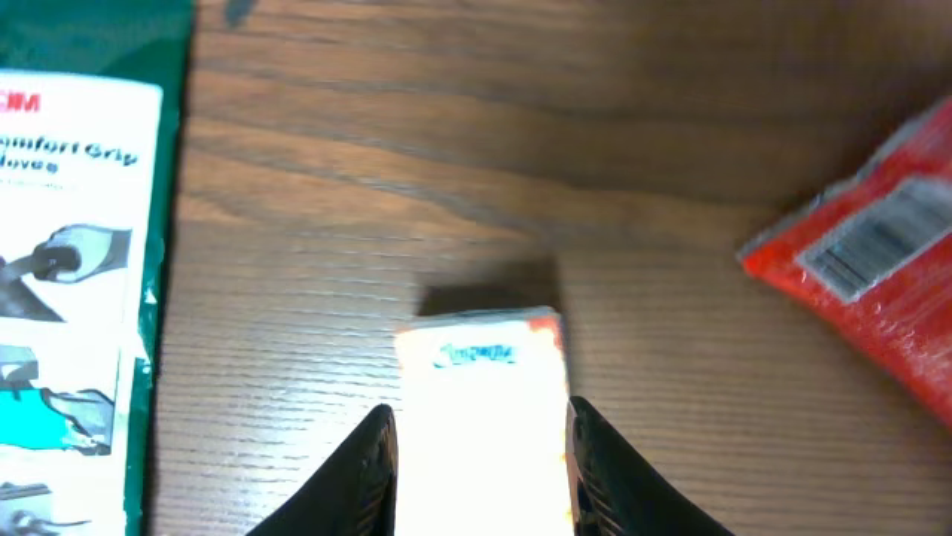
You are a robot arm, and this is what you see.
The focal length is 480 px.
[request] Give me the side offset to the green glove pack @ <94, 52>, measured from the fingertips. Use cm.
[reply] About 13.6 cm to the left, I think.
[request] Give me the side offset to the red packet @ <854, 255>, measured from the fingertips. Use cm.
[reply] About 12.5 cm to the right, I think.
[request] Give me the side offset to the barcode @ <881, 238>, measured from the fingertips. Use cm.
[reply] About 13.1 cm to the right, I think.
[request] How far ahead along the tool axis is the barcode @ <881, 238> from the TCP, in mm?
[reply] 72 mm more.
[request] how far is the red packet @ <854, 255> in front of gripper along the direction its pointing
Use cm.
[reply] 7.3 cm more.
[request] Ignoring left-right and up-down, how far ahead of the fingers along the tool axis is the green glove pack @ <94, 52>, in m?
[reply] Close to 0.115 m.
